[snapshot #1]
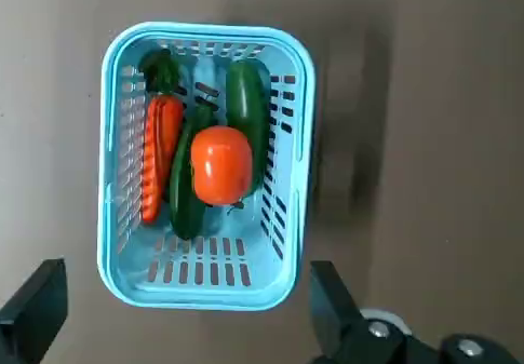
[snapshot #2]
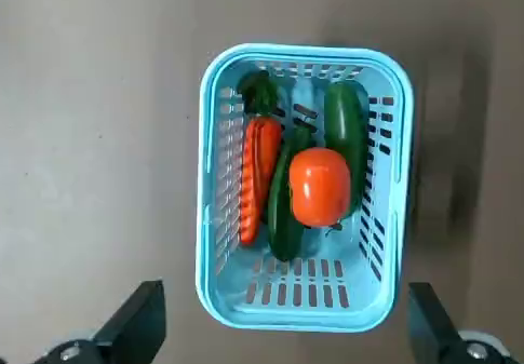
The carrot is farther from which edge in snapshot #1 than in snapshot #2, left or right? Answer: Right.
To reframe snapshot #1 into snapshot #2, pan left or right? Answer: Left.
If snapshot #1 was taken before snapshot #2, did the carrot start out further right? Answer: No.
